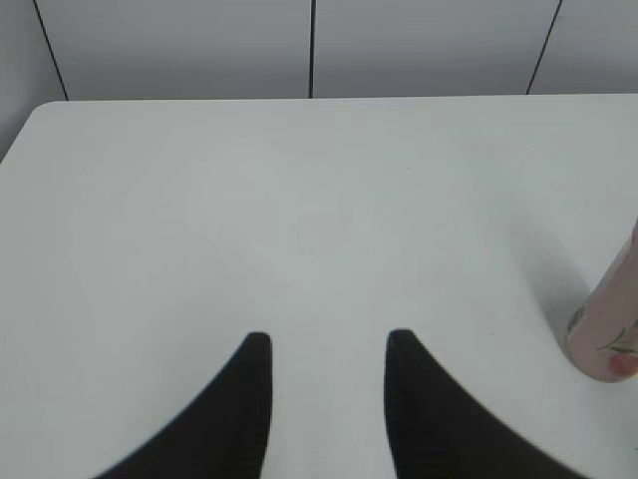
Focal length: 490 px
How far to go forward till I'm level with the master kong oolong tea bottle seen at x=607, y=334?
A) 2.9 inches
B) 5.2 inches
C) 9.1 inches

C)

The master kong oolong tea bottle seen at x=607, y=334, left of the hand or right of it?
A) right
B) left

A)

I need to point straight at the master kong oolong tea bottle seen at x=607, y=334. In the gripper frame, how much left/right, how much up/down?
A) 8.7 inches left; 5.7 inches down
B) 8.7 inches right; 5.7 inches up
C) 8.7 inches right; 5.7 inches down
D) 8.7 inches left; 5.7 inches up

C)

